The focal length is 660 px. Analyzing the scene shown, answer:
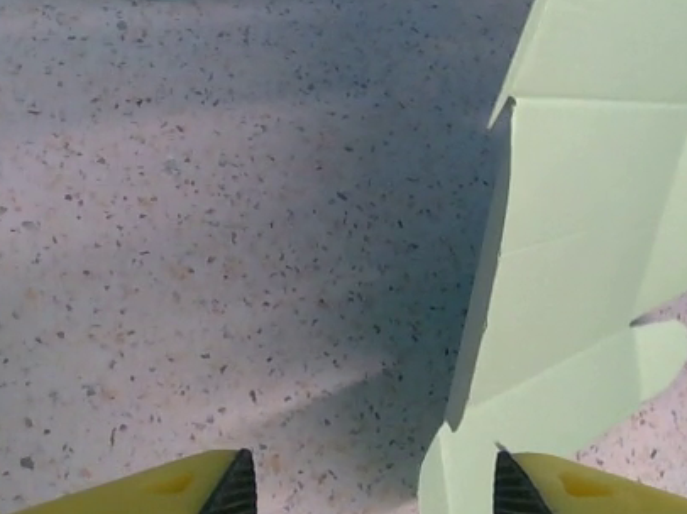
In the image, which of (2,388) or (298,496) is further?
(298,496)

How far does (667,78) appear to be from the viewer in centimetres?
22.9

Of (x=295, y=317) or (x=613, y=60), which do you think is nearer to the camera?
(x=613, y=60)

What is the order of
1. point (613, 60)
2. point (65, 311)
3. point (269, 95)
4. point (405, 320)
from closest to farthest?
point (613, 60), point (65, 311), point (405, 320), point (269, 95)

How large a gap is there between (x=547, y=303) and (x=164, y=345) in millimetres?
134

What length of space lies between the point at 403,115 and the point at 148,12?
0.126 metres

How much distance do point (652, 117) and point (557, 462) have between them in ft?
0.626

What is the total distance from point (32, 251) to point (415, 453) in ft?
0.510

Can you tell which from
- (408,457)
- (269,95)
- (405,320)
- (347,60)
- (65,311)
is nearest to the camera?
(65,311)

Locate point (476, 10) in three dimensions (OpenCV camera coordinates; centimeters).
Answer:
(7.9, -14.6, 38.4)

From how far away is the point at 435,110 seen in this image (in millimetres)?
335

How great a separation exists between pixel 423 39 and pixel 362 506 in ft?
0.792

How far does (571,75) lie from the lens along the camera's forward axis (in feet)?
0.604

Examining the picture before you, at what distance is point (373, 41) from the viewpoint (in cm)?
33.8

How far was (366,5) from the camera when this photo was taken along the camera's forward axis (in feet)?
1.137

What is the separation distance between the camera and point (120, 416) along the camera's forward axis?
8.51 inches

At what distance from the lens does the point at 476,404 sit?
214mm

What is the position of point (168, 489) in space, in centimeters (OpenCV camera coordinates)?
(-2.0, 2.7, 7.7)

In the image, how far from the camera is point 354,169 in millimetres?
297

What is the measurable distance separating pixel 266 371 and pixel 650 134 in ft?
0.548

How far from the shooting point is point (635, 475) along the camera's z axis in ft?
0.944

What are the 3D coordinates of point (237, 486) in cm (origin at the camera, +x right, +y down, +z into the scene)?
(-1.3, 2.8, 8.3)

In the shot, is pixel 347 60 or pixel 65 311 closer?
pixel 65 311
